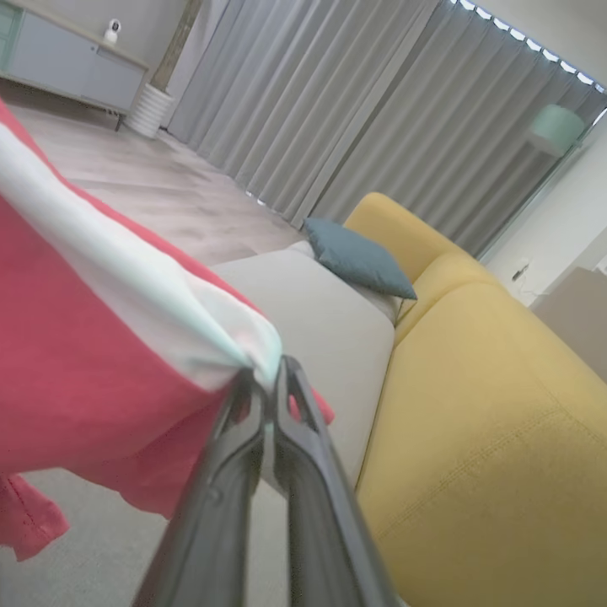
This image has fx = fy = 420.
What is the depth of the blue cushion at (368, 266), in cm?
186.9
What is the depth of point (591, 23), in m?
2.777
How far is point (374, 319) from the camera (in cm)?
150.0
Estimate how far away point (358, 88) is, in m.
3.418
